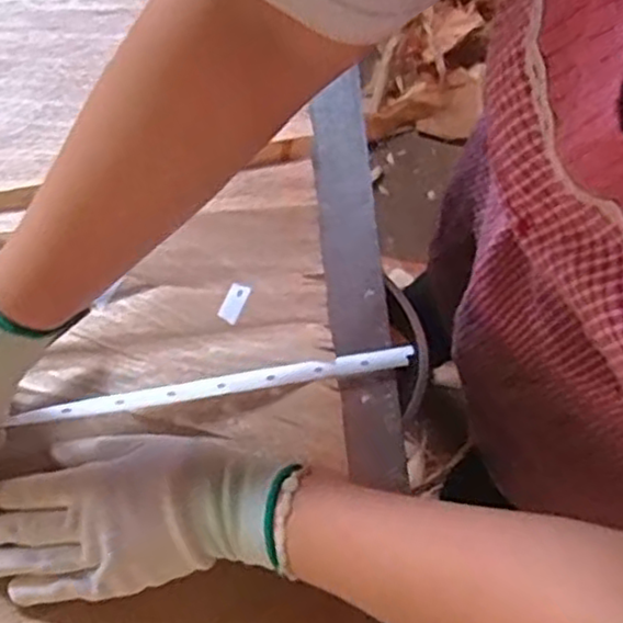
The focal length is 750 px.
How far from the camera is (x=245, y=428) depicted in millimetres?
484

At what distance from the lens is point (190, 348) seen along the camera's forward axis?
49.6 cm

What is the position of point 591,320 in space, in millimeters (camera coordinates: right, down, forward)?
(115, 4, 324)

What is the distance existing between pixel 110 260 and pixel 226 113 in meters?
0.092

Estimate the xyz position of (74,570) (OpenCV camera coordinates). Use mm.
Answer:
(-136, 148, 417)

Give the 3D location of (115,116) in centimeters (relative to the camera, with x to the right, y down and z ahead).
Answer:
(-8.6, -8.5, 32.0)

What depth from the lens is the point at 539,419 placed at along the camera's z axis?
62.3 centimetres

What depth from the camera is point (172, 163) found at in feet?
1.075

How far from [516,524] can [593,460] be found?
284 mm

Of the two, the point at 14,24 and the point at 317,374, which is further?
the point at 14,24

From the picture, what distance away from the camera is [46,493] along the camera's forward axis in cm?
42.4

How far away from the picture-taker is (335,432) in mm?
496

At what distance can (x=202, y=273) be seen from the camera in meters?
0.515

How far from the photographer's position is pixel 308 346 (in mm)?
508

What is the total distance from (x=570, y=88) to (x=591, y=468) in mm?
424

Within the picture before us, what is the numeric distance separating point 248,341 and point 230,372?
2.5 centimetres

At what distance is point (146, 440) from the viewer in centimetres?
44.4

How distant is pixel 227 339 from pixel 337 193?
140mm

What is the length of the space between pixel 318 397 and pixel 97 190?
8.88 inches

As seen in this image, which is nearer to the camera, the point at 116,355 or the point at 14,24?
the point at 116,355
